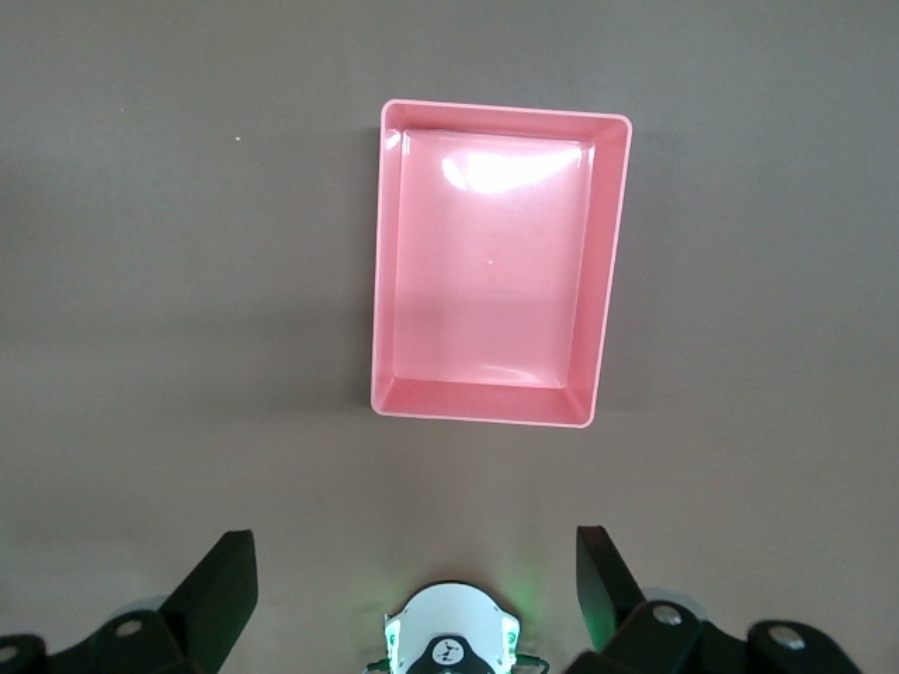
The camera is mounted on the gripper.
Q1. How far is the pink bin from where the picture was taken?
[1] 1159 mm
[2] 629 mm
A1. 2

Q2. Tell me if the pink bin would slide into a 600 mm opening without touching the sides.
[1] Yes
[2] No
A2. 1

